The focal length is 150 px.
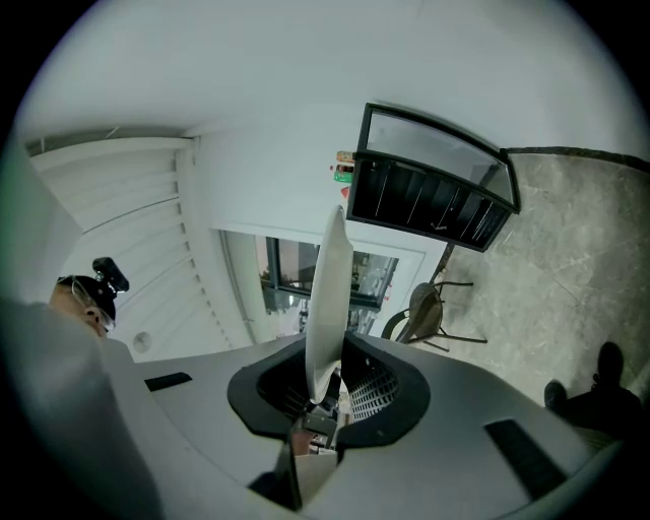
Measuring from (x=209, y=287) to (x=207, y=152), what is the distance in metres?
1.73

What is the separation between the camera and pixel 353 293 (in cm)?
206.7

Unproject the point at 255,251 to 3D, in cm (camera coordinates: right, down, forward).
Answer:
(-92.0, -10.4, 176.3)

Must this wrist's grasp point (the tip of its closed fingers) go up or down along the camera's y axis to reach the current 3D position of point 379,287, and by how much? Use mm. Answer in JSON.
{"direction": "down", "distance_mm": 317}

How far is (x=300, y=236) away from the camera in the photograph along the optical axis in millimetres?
1340

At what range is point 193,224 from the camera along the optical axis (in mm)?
1438

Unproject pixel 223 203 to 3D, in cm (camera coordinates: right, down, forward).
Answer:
(-103.8, -54.8, 126.7)

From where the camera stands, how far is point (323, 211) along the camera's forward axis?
3.884 feet

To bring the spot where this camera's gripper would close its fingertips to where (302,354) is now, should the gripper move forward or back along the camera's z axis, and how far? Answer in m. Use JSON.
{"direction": "back", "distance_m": 0.024}

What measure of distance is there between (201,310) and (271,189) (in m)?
2.11

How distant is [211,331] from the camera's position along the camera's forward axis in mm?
2063

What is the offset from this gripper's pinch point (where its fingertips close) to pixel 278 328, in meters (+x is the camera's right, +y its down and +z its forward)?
(-0.941, 1.207, 2.483)

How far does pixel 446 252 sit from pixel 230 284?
2.74 m

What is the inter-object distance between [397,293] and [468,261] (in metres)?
0.77

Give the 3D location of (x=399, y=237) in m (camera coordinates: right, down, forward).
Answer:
(0.586, -0.193, 1.229)

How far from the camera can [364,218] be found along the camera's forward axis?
86.2cm

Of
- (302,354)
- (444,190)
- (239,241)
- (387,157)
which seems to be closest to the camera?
(302,354)

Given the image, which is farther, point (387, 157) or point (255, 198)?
point (255, 198)

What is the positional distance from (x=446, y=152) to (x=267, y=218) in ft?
4.59

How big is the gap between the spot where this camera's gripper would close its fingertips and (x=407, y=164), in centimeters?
75.6

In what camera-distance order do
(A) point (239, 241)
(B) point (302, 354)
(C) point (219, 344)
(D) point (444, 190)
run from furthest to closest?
(C) point (219, 344) > (A) point (239, 241) > (D) point (444, 190) > (B) point (302, 354)

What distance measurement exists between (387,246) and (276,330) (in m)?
2.48

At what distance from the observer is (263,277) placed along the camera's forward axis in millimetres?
2012

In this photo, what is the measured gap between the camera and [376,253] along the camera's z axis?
4.335ft

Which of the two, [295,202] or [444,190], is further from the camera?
[295,202]

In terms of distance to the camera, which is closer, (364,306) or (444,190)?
(444,190)

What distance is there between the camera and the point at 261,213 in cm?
127.3
